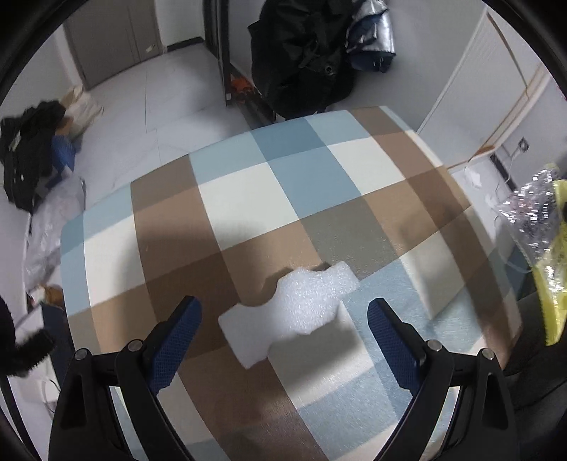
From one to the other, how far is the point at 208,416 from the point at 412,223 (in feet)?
0.751

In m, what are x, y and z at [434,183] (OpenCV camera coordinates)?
(0.172, -0.066, 0.198)

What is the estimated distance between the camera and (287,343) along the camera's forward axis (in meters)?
0.134

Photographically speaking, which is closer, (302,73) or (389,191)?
(389,191)

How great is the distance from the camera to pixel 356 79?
1.135ft

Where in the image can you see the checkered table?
(248, 199)

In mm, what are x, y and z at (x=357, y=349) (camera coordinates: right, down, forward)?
(53, 77, 135)

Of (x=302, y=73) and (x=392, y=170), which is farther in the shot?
(x=302, y=73)

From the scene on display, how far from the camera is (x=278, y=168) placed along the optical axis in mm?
182

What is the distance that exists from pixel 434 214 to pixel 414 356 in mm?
175

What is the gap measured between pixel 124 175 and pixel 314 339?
0.903 m

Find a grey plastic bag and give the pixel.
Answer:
(46,234)

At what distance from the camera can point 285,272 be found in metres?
0.151

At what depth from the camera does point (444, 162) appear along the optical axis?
22.79 inches

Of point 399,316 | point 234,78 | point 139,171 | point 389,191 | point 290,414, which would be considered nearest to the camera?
point 290,414

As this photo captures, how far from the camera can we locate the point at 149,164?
69.5cm

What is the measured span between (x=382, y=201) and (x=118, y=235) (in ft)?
0.771

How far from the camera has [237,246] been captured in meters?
0.154

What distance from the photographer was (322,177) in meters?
0.183
